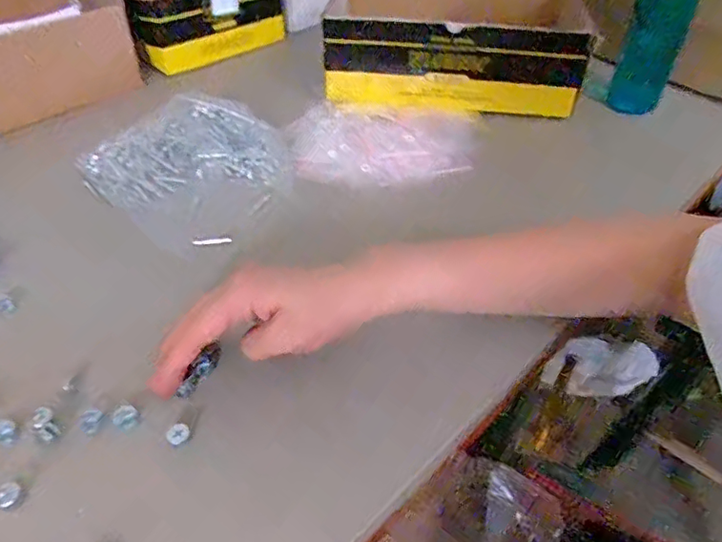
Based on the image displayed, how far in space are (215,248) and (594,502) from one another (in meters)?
0.357

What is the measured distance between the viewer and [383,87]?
2.108 feet

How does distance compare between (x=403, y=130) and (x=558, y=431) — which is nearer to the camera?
(x=558, y=431)

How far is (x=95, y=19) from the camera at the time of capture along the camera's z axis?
664 millimetres

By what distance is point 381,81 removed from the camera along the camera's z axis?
63.9 centimetres

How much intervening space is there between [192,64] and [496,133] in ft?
1.376

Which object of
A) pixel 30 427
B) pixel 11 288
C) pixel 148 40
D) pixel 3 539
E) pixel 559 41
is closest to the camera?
pixel 3 539

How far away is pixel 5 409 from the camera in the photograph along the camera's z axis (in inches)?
14.10

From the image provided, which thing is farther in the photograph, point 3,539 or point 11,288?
point 11,288

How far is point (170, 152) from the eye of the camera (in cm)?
57.6

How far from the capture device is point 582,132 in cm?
68.5

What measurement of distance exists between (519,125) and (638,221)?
228mm

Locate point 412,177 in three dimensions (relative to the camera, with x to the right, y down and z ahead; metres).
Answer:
(0.054, -0.098, 0.561)

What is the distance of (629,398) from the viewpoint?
35.1 centimetres

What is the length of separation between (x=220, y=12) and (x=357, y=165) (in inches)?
14.25

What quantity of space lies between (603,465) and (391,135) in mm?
379

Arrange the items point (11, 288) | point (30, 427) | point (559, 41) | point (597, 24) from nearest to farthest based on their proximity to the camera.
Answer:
1. point (30, 427)
2. point (11, 288)
3. point (559, 41)
4. point (597, 24)

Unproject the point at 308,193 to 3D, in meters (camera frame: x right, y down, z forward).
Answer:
(-0.053, -0.079, 0.543)

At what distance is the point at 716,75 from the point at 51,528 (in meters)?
0.809

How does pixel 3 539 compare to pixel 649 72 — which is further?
pixel 649 72

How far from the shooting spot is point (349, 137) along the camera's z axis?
58.4 centimetres

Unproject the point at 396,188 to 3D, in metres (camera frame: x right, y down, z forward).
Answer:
(0.036, -0.085, 0.555)

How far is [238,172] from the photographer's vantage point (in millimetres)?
568
